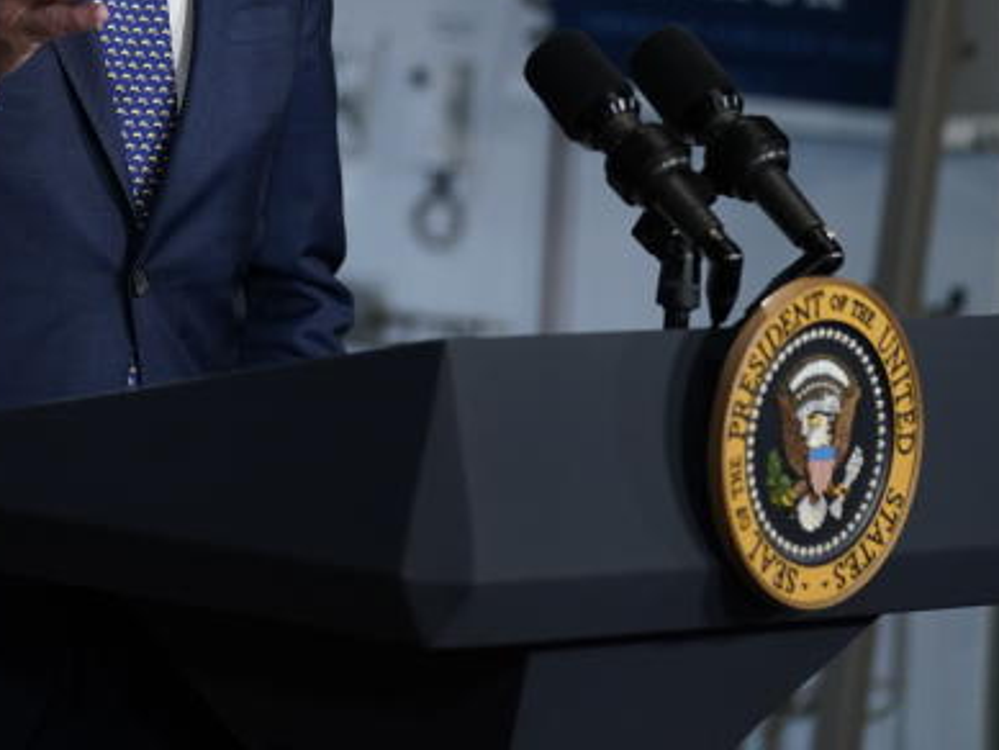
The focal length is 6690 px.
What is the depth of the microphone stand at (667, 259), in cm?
360.9
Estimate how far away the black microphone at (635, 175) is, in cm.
362.5
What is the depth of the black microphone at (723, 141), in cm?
366.2
